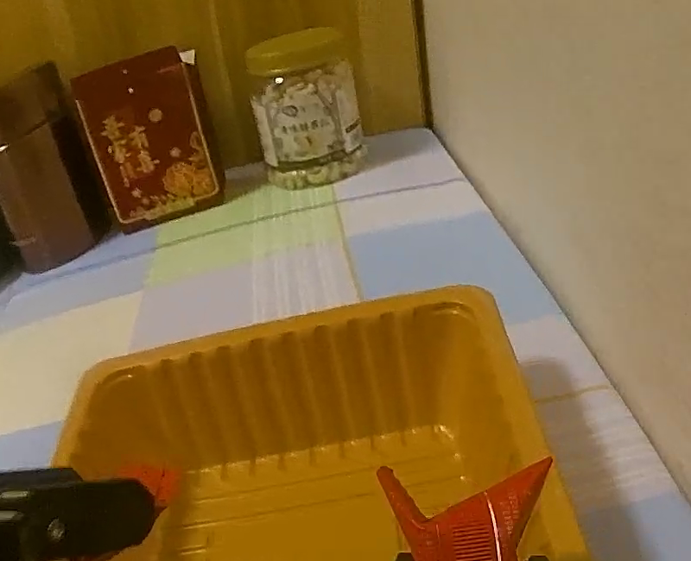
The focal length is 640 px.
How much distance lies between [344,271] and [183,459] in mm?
198

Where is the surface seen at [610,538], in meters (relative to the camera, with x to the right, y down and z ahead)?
(0.114, 0.110, 0.248)

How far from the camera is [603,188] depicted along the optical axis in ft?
1.002

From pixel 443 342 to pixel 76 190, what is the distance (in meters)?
0.454

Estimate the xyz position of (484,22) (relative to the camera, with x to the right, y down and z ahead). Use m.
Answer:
(0.093, -0.195, 0.449)

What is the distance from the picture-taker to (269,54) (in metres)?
0.570

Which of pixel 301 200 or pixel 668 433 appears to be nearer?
pixel 668 433

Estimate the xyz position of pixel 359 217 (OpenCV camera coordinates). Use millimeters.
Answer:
(11, -54, 547)

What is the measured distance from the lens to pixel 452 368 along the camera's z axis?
308mm

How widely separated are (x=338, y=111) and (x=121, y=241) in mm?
241

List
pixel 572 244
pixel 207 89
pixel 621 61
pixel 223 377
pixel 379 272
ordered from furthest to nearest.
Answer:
pixel 207 89 > pixel 379 272 > pixel 572 244 > pixel 223 377 > pixel 621 61

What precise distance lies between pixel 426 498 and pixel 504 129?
0.916ft

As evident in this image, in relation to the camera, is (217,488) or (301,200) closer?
(217,488)

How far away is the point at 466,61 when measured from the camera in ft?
1.705

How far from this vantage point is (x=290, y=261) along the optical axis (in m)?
0.506

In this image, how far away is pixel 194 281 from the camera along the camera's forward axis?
514 mm

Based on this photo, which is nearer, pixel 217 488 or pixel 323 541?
pixel 323 541

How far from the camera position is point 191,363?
31.5 centimetres

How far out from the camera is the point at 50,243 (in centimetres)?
60.6

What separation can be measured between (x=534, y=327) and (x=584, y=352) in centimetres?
3.8

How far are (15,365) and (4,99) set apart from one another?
0.252m

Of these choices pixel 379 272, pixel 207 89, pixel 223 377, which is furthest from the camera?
pixel 207 89

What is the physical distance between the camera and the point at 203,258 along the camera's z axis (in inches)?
21.52
